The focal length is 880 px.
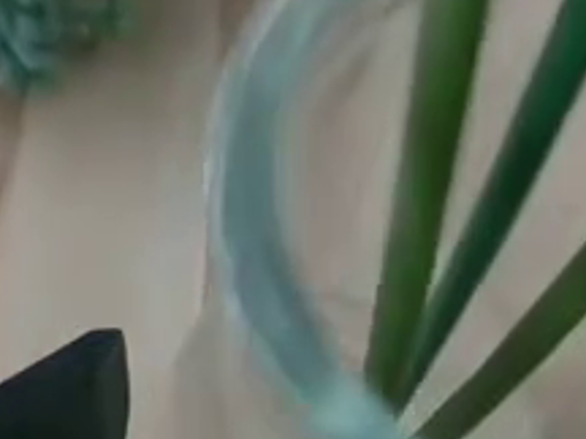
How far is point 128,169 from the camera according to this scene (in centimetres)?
22.7

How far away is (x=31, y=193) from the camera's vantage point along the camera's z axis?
21.9 cm

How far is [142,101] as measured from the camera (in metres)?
0.235

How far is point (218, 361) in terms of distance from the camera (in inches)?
8.35

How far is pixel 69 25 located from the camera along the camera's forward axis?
23.2 centimetres

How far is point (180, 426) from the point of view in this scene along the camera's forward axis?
8.07 inches

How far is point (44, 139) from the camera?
22.5 centimetres

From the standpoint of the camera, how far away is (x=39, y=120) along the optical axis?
0.227 meters
